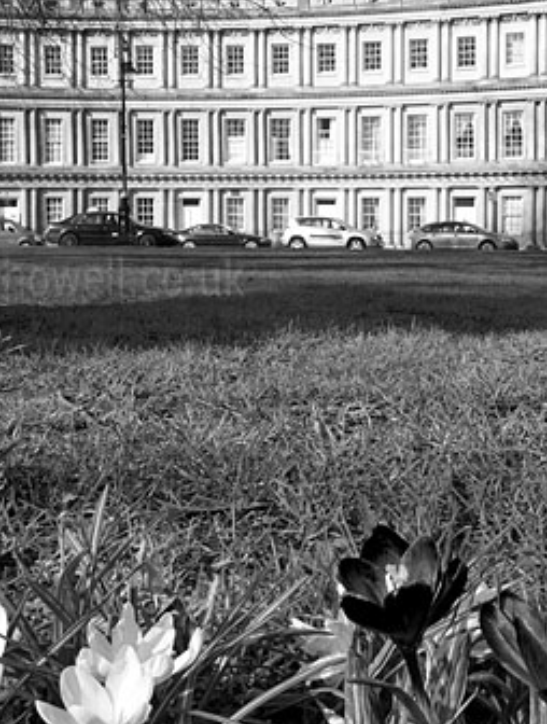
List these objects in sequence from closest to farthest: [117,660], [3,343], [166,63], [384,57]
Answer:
[117,660] → [3,343] → [166,63] → [384,57]

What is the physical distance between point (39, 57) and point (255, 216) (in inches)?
1136

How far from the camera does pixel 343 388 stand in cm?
270

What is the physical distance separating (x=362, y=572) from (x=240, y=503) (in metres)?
0.85

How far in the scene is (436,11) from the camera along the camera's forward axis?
3079 cm

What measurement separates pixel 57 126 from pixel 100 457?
95.5ft

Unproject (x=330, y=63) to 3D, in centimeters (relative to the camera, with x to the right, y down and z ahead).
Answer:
(211, -1104, 3404)

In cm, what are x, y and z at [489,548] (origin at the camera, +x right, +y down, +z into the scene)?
(29, 25, 127)

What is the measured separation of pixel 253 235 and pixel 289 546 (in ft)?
98.6

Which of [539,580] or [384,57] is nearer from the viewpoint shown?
[539,580]

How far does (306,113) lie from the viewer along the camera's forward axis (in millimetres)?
28833

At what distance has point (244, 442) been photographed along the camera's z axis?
6.38 feet

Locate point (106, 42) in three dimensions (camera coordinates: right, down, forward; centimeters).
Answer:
(-97, -186, 540)

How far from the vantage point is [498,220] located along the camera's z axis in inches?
1402

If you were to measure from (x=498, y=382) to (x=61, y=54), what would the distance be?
360 cm

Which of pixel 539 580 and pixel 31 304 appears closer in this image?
pixel 539 580

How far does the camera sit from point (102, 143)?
3330 centimetres

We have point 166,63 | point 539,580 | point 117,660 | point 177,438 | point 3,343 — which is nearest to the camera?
point 117,660

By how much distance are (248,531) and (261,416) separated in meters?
0.83

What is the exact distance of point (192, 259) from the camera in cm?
1265

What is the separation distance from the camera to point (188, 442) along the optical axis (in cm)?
195

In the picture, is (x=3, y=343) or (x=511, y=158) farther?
(x=511, y=158)

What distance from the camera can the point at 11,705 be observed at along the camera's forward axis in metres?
0.90
